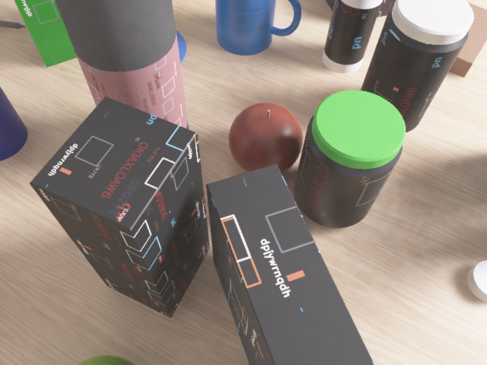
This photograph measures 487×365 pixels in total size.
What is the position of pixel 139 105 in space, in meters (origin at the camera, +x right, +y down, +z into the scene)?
(-0.093, -0.069, 0.387)

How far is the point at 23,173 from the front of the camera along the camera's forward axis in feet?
1.58

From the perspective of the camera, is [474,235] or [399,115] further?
[474,235]

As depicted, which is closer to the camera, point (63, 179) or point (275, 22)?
point (63, 179)

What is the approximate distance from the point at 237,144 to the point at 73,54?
0.28 m

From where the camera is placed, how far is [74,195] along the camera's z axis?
9.92 inches

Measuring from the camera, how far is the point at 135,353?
1.262ft

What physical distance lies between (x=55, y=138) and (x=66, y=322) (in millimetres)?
219

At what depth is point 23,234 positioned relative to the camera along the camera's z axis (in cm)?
44.2

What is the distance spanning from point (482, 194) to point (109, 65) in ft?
1.34

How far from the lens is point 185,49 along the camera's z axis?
1.924 ft

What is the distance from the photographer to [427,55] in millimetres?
412

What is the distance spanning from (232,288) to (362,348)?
117 mm

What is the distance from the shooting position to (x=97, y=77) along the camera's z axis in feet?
1.19

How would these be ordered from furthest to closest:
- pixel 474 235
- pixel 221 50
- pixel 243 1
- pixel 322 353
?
pixel 221 50 → pixel 243 1 → pixel 474 235 → pixel 322 353

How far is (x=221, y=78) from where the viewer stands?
1.851ft

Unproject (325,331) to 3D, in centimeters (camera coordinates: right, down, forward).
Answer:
(4.8, 8.7, 25.3)

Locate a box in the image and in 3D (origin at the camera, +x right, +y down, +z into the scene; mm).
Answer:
(132, 201), at (-64, 11, 251)
